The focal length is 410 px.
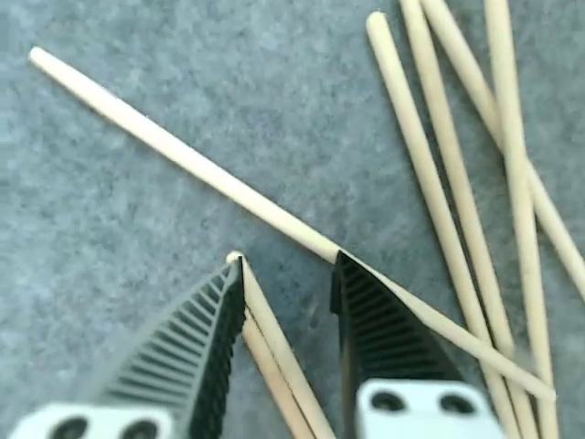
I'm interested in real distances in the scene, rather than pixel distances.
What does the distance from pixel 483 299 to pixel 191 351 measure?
10.6 cm

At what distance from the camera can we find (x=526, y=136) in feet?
0.468

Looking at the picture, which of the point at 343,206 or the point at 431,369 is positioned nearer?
the point at 431,369

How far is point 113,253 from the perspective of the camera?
121 millimetres

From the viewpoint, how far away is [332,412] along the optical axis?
14.3cm

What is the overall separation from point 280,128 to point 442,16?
0.190 feet

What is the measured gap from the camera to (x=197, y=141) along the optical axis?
0.392ft

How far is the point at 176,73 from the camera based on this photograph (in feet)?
0.379

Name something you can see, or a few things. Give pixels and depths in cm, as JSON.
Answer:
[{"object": "single chopstick", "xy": [184, 155], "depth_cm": 11.7}]

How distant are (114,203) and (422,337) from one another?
9.0cm

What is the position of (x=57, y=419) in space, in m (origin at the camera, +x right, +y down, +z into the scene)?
(-0.040, 0.034, 0.070)

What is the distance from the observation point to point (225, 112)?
12.0 cm

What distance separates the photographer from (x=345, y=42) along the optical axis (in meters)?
0.122

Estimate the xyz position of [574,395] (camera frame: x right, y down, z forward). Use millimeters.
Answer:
(108, 66, 156)

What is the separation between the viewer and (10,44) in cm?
10.8

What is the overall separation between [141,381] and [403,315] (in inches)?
2.43

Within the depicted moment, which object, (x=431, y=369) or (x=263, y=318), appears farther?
(x=263, y=318)

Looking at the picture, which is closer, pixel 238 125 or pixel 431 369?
pixel 431 369
